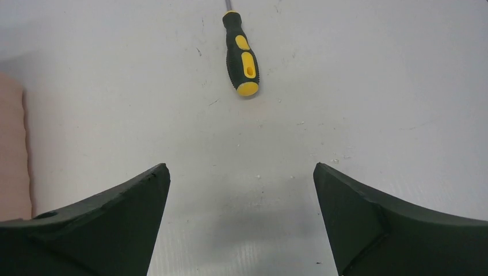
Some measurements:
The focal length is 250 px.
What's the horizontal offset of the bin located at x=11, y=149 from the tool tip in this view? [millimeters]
231 to the left
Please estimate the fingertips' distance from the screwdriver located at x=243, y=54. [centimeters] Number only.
12.8
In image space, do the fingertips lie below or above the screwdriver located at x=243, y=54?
below
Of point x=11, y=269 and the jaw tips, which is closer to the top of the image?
the jaw tips
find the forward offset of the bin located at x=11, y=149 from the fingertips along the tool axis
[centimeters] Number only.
6.8
